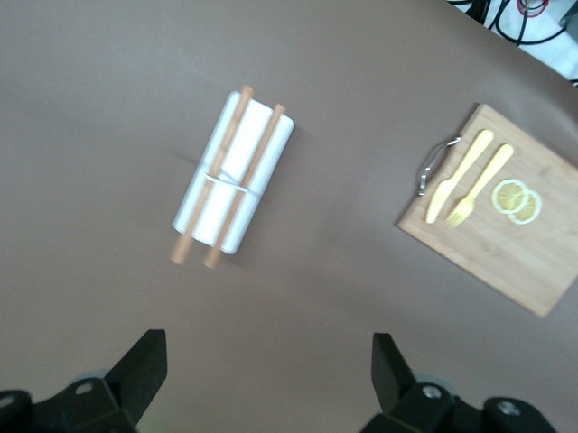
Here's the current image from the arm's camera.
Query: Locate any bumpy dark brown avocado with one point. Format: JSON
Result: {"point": null}
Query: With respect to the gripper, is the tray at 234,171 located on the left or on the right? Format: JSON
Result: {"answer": "left"}
